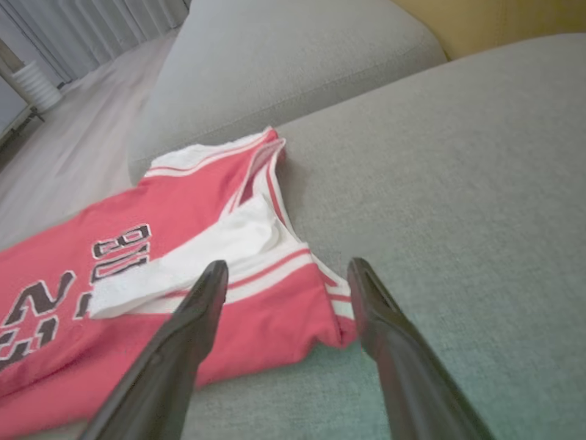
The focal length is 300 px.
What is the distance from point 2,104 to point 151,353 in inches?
121.93

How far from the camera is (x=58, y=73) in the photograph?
10.393 feet

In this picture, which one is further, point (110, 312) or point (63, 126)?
point (63, 126)

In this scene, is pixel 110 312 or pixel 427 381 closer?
pixel 427 381

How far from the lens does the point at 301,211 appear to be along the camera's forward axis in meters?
0.220

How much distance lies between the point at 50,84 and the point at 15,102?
54.4 cm

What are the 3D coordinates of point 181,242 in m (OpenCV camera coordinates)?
(-0.087, 0.018, 0.232)

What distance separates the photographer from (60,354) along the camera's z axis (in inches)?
7.27

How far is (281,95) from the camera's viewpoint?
45.9 cm

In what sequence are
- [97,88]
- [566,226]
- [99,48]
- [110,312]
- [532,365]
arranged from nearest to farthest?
[532,365] < [566,226] < [110,312] < [97,88] < [99,48]

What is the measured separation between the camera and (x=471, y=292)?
5.83 inches

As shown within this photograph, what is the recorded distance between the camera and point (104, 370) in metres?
0.173

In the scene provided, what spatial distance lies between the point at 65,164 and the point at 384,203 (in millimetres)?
1965

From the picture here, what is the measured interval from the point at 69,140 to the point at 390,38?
2.114 m

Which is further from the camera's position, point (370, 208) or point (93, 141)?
point (93, 141)

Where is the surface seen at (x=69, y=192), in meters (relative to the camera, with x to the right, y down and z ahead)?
(-1.040, -0.131, 1.362)

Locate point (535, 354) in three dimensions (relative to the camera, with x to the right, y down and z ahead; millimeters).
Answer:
(104, 57, 124)

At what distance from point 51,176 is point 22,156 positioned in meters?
0.834

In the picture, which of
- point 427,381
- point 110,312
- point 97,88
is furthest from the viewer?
point 97,88

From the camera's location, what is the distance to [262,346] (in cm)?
14.8

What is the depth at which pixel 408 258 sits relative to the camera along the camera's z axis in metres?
0.170

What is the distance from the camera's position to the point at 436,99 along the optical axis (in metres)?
0.272

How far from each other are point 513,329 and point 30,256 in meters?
0.433
